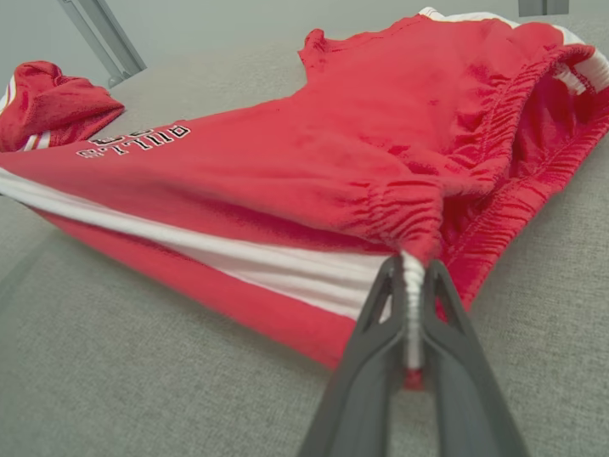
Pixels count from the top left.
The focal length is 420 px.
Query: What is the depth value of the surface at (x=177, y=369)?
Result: 20.6 centimetres
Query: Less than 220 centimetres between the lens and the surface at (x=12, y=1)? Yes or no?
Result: yes
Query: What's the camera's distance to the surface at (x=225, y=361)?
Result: 19.5 centimetres
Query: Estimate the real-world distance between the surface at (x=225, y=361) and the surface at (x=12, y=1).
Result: 111.4 centimetres
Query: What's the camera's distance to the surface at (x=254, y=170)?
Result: 17.5 centimetres
